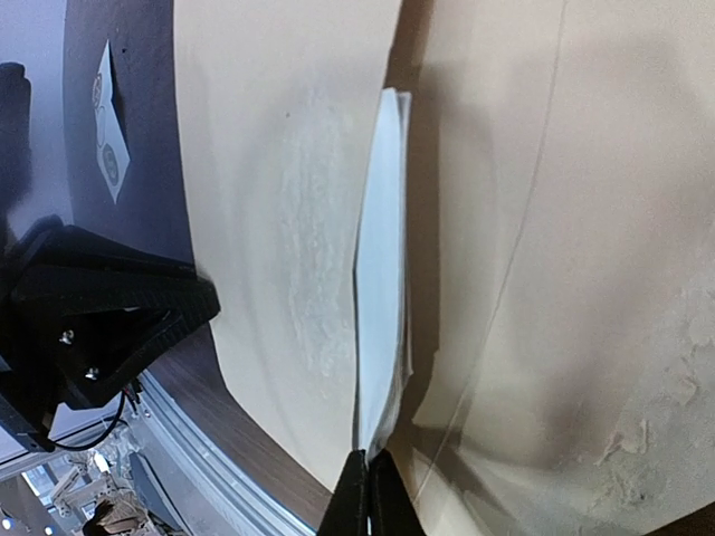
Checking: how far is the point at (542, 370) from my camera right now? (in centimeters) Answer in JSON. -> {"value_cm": 7.1}
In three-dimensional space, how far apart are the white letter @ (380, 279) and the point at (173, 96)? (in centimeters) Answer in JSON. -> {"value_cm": 13.4}
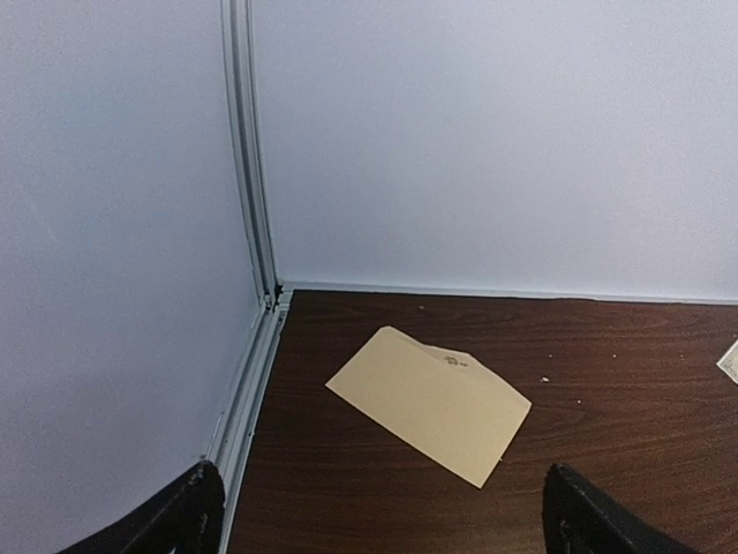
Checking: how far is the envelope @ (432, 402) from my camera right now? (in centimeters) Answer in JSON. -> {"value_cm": 43.6}
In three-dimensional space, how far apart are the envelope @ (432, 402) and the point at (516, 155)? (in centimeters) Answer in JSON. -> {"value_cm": 35.5}
